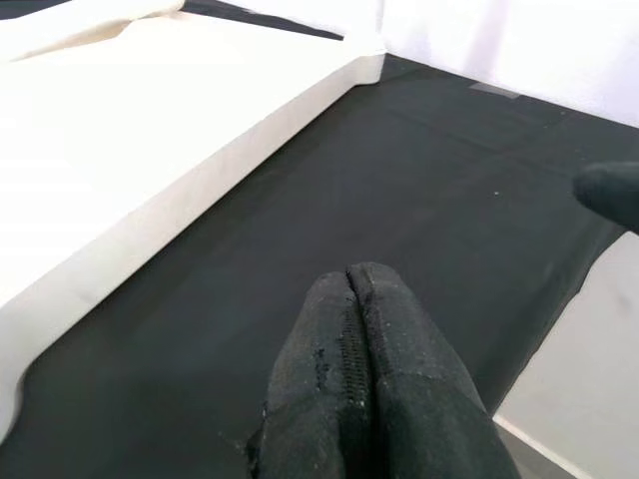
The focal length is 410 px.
Between the surface at (x=335, y=144) and the surface at (x=474, y=295), which is nearer the lens? The surface at (x=474, y=295) is closest.
Which of these is closer to the viewer: the surface at (x=393, y=363) or the surface at (x=588, y=92)? The closer one is the surface at (x=393, y=363).
Is the surface at (x=542, y=229) more distant from the camera than 60 centimeters? no
Can you estimate how far the surface at (x=335, y=144) is from the surface at (x=246, y=303)? Round it. Just about 22 centimeters.
Depth estimate for the surface at (x=197, y=311), please. Round it. Depth: 26 centimeters.
Compute the depth of the surface at (x=246, y=303) in camera coordinates. Round it. Close to 26 centimeters.
If you stretched a string from the surface at (x=542, y=229) straight to the surface at (x=588, y=92), how long would it be? Round it. It comes to 29 centimeters.
